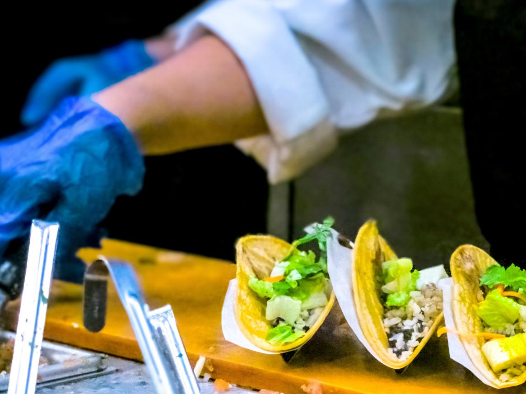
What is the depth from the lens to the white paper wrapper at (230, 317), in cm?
182.7
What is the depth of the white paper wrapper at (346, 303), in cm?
181.9
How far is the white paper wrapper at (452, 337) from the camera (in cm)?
178.2
